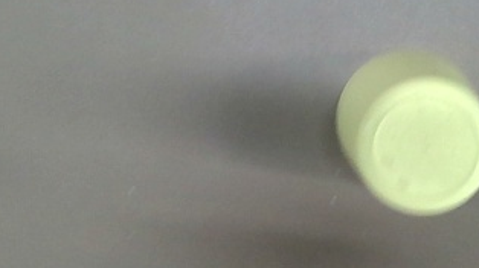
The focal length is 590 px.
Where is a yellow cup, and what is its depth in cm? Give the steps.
Location: (417, 139)
Opposite edges: (358, 172), (473, 92)
Span in the image = √((473 - 358)² + (172 - 92)²) = 140 px
True span ≈ 5.7 cm
Depth = focal length · true span / span in the image = 590 · 5.7 / 140 = 24.0 cm
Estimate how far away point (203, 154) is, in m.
0.328
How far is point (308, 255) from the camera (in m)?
0.333
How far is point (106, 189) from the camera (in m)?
0.334
